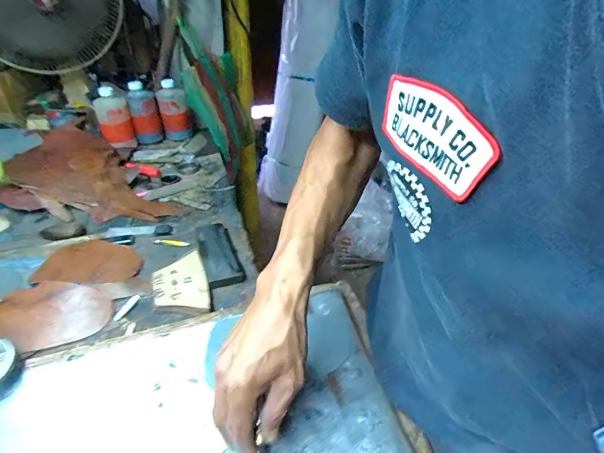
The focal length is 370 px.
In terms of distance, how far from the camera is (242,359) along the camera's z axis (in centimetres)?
29.9

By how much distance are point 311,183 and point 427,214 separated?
177mm

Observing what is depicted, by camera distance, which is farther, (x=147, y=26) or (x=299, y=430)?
(x=147, y=26)

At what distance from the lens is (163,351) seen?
431 mm

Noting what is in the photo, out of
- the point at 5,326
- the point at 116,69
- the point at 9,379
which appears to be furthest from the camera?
the point at 116,69

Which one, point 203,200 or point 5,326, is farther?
point 203,200

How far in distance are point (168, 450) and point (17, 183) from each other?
0.666 m

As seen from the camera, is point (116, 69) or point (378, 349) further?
point (116, 69)

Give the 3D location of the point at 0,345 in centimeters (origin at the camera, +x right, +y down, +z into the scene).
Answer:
(-34.4, 13.6, 41.8)

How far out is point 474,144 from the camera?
0.184m

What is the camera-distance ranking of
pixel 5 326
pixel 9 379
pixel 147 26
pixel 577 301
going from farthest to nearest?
pixel 147 26
pixel 5 326
pixel 9 379
pixel 577 301

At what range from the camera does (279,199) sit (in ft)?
7.346

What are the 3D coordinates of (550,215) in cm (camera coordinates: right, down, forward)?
(10.9, -0.5, 16.1)

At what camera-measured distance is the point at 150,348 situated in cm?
43.3

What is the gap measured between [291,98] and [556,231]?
77.31 inches

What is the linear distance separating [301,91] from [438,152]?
1949 millimetres

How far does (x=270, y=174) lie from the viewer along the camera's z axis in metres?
2.237

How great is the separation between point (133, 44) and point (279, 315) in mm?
1521

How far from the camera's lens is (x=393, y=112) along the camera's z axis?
226 mm

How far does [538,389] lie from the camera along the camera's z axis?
0.193m

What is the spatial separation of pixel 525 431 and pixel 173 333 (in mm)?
372

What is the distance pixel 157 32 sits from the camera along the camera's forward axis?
1.590 m

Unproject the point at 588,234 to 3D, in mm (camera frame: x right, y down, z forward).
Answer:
(115, 3, 148)
